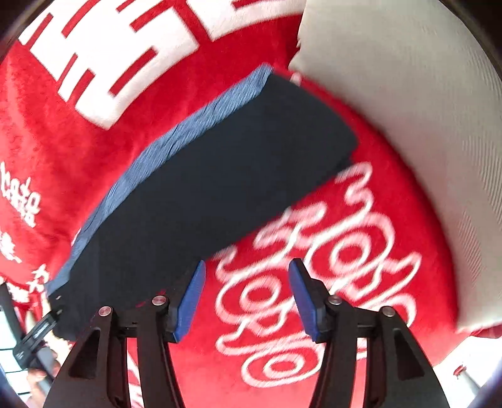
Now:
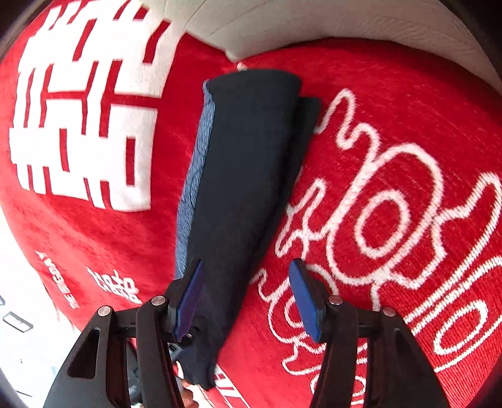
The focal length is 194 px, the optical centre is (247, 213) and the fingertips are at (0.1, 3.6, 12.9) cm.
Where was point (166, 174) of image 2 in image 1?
[149, 107]
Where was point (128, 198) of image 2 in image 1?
[99, 106]
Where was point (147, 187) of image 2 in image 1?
[123, 107]
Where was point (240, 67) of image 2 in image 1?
[294, 78]
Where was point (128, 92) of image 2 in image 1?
[195, 12]
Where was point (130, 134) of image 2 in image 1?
[157, 47]
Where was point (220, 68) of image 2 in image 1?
[273, 62]
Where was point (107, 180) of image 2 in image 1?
[95, 73]
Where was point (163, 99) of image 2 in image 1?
[212, 44]
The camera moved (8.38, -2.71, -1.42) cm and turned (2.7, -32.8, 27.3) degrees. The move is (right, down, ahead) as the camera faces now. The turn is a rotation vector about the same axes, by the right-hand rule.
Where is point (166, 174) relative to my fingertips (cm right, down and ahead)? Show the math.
In image 1: (149, 107)
Lens distortion: too large to triangulate
Depth: about 28.8 cm
Right of the camera: about -13.0 cm
Down from the camera: about -6.2 cm
Offset = (right, down, depth) - fingertips = (-13.0, -6.2, 28.8) - (0.1, 3.6, 12.9) = (-13.1, -9.8, 15.9) cm
Would the fingertips close on that exact spot? no
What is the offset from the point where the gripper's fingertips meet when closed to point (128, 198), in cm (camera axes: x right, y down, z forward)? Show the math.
In image 1: (99, 106)
Lens distortion: too large to triangulate
Depth: about 27.8 cm
Right of the camera: about -19.8 cm
Down from the camera: about -2.5 cm
Offset = (right, down, depth) - fingertips = (-19.8, -2.5, 27.8) - (0.1, 3.6, 12.9) = (-19.9, -6.1, 14.9) cm
Would the fingertips close on that exact spot? no
